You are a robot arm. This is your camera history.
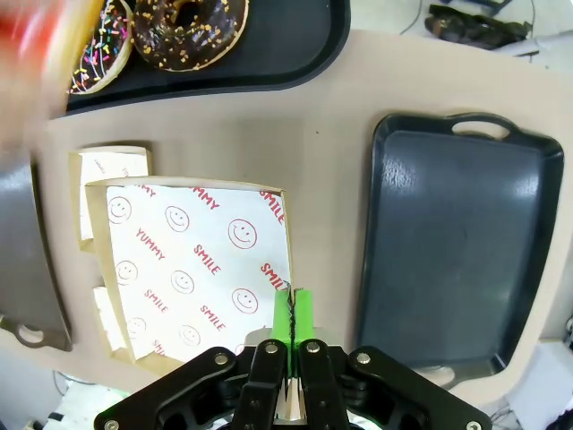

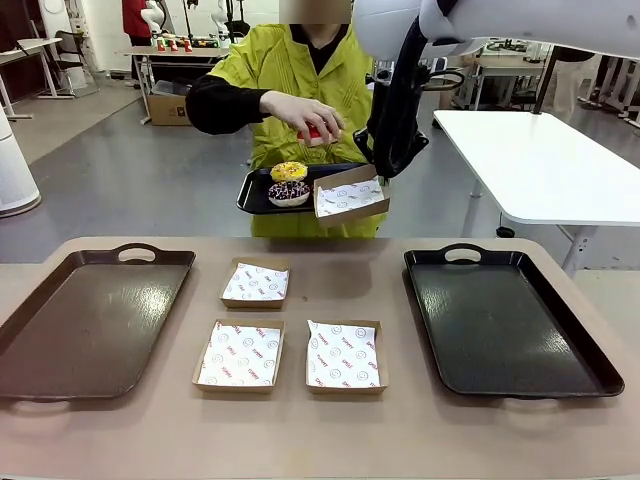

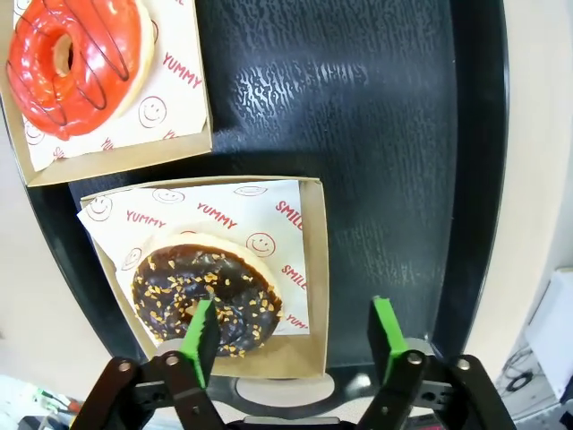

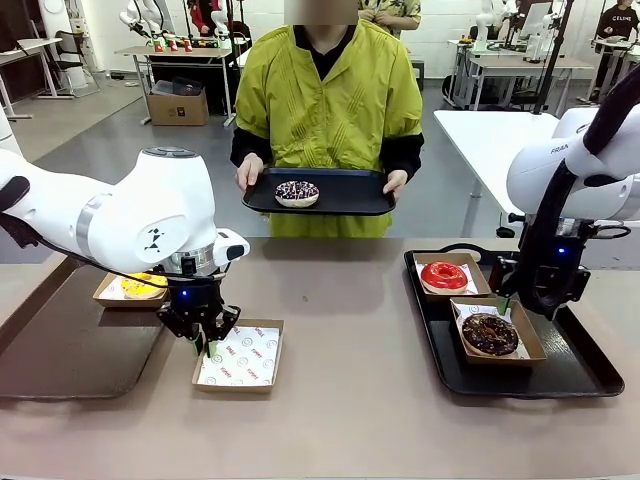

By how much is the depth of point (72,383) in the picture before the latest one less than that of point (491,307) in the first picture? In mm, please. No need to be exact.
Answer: 81 millimetres
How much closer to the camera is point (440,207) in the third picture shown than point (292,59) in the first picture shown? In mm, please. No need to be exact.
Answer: 159 millimetres
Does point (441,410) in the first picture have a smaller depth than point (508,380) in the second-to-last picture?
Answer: yes
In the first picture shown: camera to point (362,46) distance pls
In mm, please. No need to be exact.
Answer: approximately 333 millimetres
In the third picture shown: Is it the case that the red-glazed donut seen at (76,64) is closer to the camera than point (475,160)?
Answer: yes
